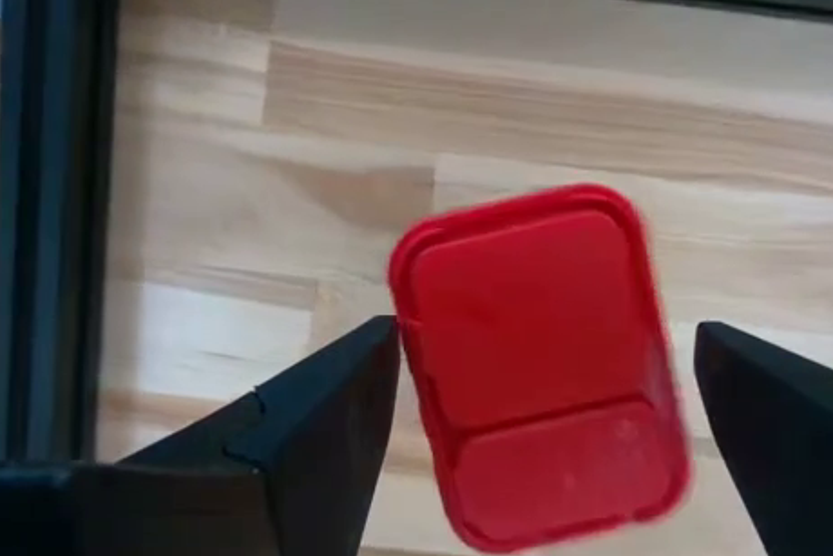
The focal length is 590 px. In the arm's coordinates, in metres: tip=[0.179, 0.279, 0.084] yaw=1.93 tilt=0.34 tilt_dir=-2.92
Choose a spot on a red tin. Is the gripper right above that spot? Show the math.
Red tin: pixel (535, 361)
Where the gripper would land: (549, 343)
Error right in the image ≈ -0.003 m
Error up in the image ≈ -0.002 m
Image right, in the arm's axes = (cos(yaw), sin(yaw)) = (cos(1.93), sin(1.93)) = (-0.352, 0.936)
Image up, in the arm's axes = (-sin(yaw), cos(yaw)) = (-0.936, -0.352)
Move = error right × image right + error up × image up = -0.003 × (-0.352, 0.936) + (-0.002) × (-0.936, -0.352) = (0.003, -0.002) m
New position = tip + move = (0.179, 0.279) + (0.003, -0.002) = (0.182, 0.277) m
Distance to move = √(0.003² + (-0.002)²) = 0.004 m
Lined up (within 0.02 m)? 0.004 < 0.02, so yes
